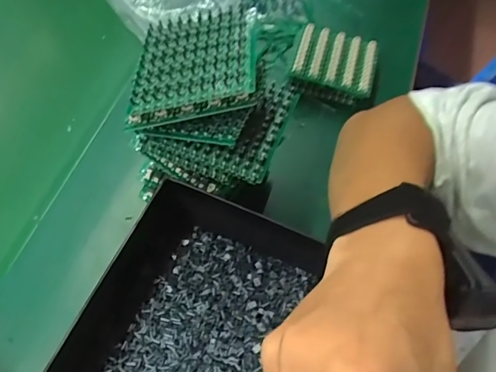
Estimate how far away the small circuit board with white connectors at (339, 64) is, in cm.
49.2
